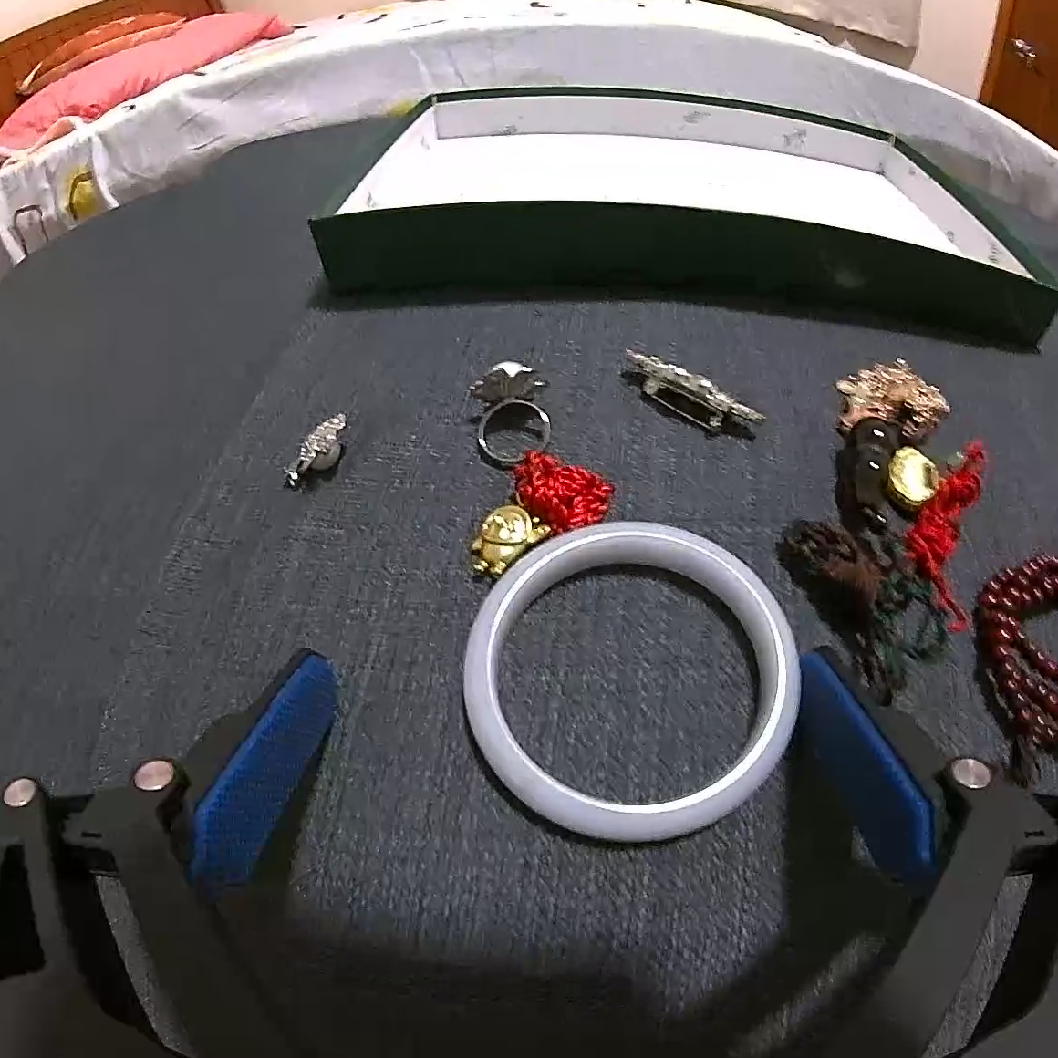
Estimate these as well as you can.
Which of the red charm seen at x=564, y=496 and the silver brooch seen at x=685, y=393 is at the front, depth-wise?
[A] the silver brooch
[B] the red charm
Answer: [B] the red charm
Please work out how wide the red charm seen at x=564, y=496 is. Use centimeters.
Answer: 1.6 cm
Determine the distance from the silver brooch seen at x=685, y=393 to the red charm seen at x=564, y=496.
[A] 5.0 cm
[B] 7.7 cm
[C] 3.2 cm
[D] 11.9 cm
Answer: [A] 5.0 cm
